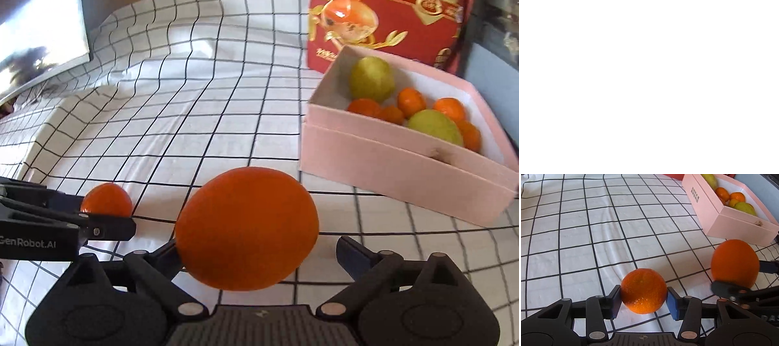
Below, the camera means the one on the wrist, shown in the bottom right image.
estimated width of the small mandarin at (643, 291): 4.1 cm
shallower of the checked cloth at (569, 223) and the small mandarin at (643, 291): the small mandarin
